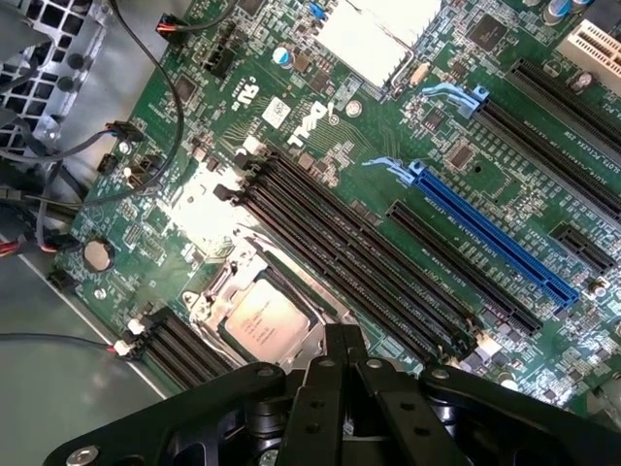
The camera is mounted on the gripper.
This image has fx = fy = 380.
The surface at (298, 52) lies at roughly 19 centimeters from the camera.
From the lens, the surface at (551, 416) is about 8 centimeters away.
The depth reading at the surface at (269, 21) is 20 centimeters.
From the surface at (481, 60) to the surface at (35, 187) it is 30 centimeters.
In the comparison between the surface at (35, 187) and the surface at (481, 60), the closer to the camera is the surface at (481, 60).
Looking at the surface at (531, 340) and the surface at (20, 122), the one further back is the surface at (20, 122).
